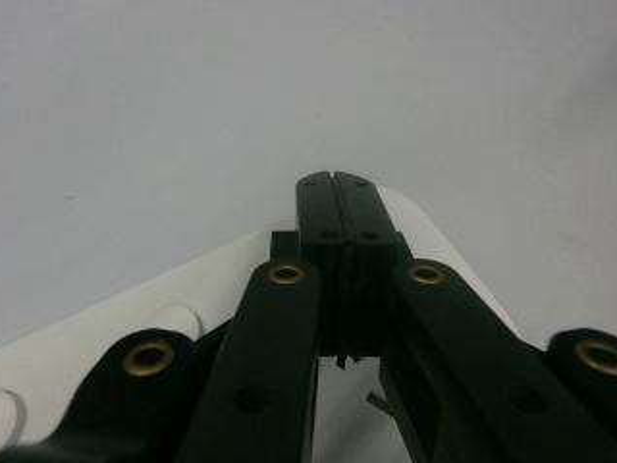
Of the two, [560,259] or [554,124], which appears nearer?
[560,259]

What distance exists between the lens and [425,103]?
18.0cm

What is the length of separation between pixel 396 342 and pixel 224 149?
0.386 ft

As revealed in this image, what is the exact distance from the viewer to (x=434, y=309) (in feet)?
0.22

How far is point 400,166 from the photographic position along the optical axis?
16.4 centimetres

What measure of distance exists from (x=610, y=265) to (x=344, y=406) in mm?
114

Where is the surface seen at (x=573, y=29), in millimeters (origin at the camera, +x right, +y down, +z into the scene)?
(129, -98, 204)

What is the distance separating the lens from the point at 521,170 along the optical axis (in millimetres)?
162

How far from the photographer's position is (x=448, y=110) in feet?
0.58

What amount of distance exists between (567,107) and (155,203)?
0.17 m

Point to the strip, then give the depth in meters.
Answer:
(174, 309), 0.101 meters

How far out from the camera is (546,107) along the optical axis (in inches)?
7.03

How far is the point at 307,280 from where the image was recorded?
75mm

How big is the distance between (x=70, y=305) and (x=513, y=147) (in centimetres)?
17.3

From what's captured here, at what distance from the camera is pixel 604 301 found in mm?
136

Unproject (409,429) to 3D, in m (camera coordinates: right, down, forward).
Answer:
(0.017, 0.034, 0.072)

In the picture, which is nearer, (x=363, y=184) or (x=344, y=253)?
(x=344, y=253)
